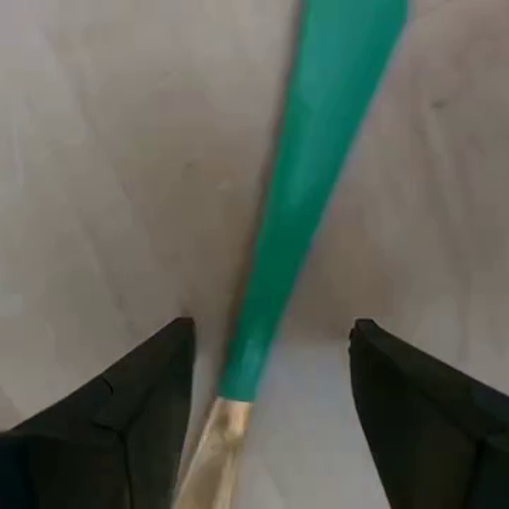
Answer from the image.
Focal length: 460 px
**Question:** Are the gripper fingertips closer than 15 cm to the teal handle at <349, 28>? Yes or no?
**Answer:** yes

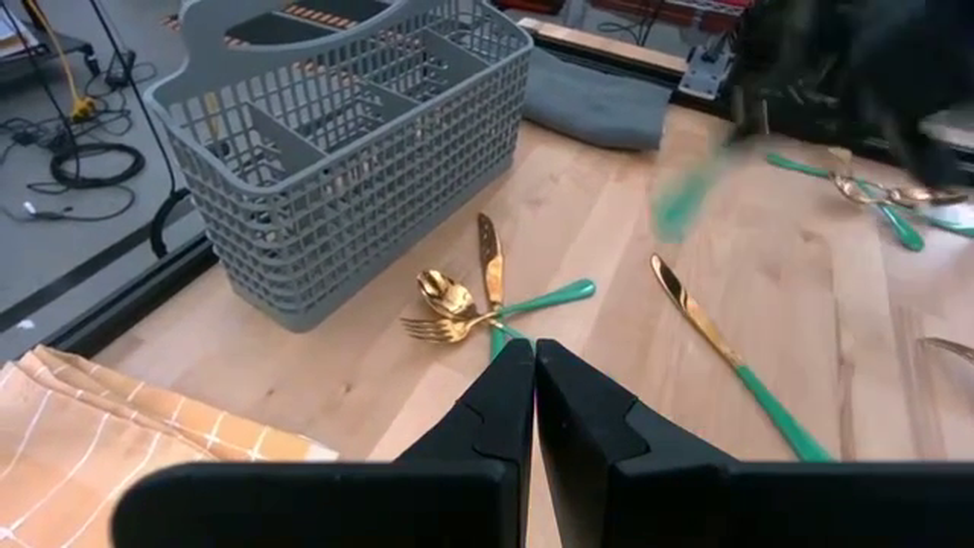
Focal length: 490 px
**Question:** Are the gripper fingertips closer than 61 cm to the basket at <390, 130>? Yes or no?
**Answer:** yes

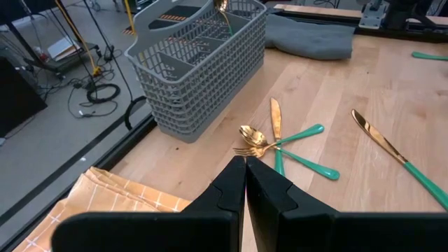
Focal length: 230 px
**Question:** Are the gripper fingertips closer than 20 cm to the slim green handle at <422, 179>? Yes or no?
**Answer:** no

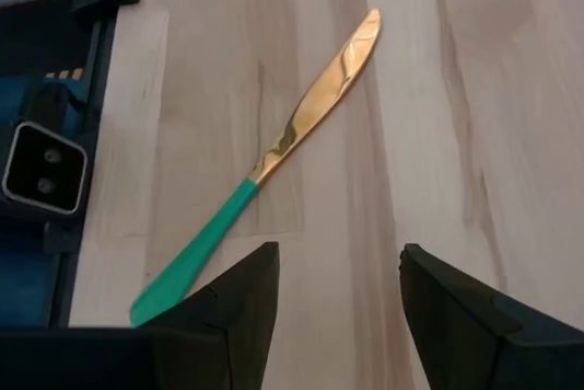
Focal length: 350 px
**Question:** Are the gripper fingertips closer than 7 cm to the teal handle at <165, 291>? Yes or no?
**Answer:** no

